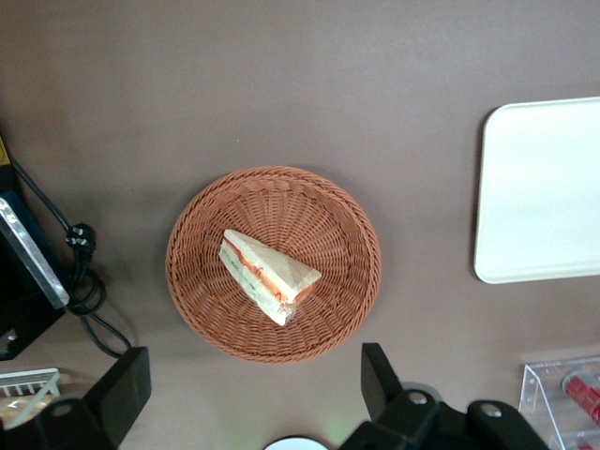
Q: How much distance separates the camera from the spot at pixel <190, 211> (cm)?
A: Around 46.5cm.
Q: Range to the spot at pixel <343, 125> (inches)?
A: Around 19.3in.
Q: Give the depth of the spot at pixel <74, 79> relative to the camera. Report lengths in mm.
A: Around 462mm.
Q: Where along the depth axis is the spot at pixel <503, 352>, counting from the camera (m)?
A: Around 0.615m.
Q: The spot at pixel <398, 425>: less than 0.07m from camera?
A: No.
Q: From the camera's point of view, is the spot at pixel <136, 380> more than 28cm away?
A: No.
